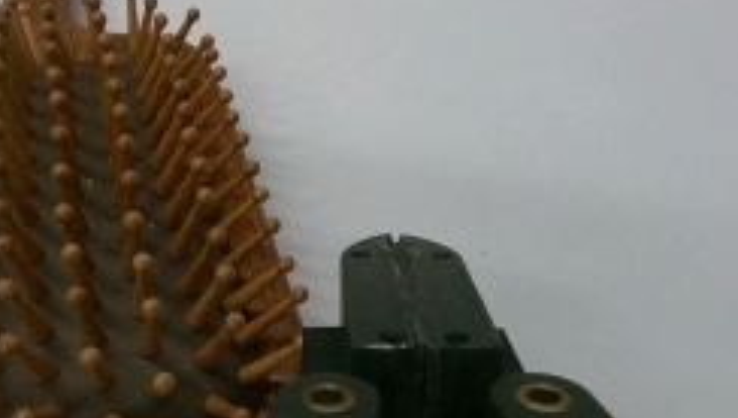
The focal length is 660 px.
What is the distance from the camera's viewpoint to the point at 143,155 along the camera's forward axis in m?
0.133

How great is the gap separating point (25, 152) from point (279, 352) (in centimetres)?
6.7

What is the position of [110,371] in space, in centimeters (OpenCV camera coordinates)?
(-3.7, 2.3, 9.0)

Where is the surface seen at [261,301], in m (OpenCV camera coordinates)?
(-0.017, 0.014, 0.101)

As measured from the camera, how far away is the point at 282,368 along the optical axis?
9.6cm

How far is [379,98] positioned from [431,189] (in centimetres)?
3.5

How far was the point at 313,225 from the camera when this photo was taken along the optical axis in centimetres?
15.5

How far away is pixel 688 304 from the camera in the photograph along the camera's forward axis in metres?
0.145

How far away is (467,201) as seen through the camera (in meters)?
0.162

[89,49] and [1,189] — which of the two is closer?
[1,189]

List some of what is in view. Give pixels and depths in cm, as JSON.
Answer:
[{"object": "hairbrush", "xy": [16, 298], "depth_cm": 9.1}]

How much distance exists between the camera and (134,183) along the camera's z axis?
4.41 inches

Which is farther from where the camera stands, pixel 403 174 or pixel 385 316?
pixel 403 174

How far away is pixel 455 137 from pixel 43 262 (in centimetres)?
10.8

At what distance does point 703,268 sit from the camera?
15.2 cm

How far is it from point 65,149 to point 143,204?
19mm

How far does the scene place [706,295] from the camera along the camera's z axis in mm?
147

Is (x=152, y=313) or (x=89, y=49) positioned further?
(x=89, y=49)
